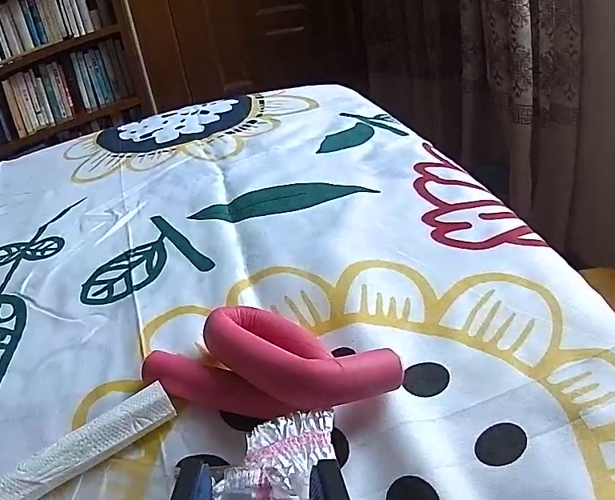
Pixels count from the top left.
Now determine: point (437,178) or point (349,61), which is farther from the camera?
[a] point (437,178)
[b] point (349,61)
[b] point (349,61)
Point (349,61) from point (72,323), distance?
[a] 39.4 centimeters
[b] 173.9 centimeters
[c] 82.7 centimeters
[b] 173.9 centimeters
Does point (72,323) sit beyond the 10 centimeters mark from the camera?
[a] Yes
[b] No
[a] Yes
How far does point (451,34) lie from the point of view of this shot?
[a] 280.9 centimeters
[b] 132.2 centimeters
[b] 132.2 centimeters
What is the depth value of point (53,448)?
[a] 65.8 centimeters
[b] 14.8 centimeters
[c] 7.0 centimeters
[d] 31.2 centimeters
[b] 14.8 centimeters
